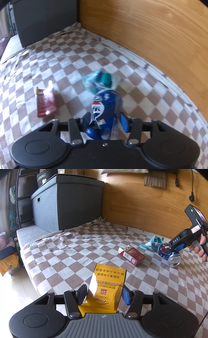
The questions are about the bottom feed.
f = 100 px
| lens-to-checkered bed sheet near column 65, row 253 distance (cm) | 33.3 |
| depth to the wooden wall near column 143, row 207 (cm) | 47.8 |
| depth order the spot at column 105, row 216 vs the grey storage box near column 65, row 205 - farther | spot at column 105, row 216 |
| true distance the wooden wall near column 143, row 207 to the yellow cigarette pack near column 108, row 283 (cm) | 55.1 |
| the spot at column 162, row 253 depth from viewpoint (cm) | 31.1 |
